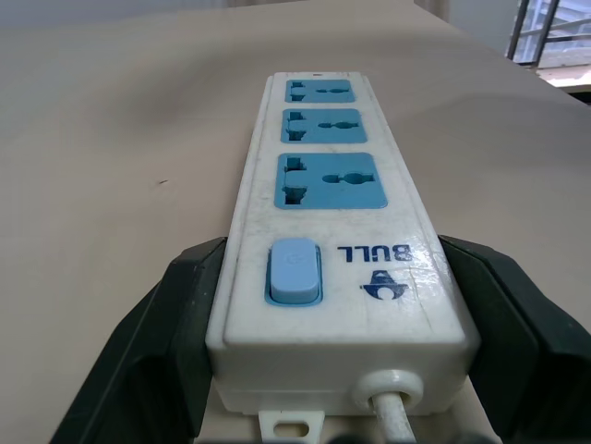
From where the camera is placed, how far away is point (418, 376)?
7.4 cm

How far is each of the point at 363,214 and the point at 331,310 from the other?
3.5cm

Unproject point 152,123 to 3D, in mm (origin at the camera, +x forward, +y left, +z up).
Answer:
(241, 95, 66)

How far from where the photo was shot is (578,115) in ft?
0.713

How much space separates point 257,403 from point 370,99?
0.139 meters

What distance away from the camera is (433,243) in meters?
0.090

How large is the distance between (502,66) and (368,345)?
0.303m

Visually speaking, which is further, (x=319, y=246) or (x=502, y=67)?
(x=502, y=67)

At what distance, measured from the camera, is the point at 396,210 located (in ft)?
0.332

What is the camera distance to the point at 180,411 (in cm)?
6.4

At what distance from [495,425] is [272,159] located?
97 mm

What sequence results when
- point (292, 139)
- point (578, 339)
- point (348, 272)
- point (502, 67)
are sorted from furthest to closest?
point (502, 67) → point (292, 139) → point (348, 272) → point (578, 339)

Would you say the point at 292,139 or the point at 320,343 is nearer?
the point at 320,343

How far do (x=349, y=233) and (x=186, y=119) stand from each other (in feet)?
0.608

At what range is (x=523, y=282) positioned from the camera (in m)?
0.068

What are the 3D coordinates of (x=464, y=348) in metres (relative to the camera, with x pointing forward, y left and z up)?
(0.071, -0.033, -0.025)

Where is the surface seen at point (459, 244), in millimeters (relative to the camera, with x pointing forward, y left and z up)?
(86, -39, -5)

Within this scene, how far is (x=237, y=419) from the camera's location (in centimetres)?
9.1

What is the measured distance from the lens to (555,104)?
0.231m

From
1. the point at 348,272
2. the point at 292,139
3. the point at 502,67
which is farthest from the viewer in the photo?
the point at 502,67

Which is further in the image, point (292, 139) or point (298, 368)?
point (292, 139)

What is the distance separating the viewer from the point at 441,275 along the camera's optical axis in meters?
0.082
